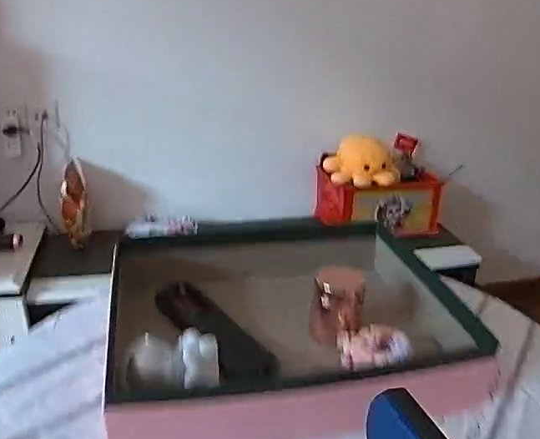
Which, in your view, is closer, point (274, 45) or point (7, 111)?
point (7, 111)

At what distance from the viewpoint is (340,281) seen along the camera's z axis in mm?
427

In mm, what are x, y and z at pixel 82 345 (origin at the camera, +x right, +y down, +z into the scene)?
(-158, 108, 407)

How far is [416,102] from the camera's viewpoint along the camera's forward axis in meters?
1.546

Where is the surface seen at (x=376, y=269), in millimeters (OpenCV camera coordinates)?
(118, 52, 552)

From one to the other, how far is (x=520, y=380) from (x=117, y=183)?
1218 mm

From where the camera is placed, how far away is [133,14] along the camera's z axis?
1.252 m

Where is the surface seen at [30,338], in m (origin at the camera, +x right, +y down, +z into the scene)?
(-0.209, 0.106, 0.411)

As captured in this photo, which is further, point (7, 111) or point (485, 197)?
point (485, 197)

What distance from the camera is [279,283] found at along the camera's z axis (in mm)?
525

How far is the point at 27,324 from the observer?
3.492 feet

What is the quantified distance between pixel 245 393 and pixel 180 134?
117.0 cm

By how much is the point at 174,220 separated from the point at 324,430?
45.37 inches

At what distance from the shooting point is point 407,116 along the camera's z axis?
1.554 meters

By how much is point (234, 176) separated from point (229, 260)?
0.972m

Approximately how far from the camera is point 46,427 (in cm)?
31.3

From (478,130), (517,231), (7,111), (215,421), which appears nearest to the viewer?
(215,421)

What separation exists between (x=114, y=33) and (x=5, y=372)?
110.4 cm

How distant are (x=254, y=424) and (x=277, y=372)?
80 millimetres

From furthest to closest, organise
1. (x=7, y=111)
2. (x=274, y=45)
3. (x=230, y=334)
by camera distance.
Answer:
1. (x=274, y=45)
2. (x=7, y=111)
3. (x=230, y=334)

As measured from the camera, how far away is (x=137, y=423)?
29.0 cm

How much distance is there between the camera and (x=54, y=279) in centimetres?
113.7

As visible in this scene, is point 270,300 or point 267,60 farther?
point 267,60
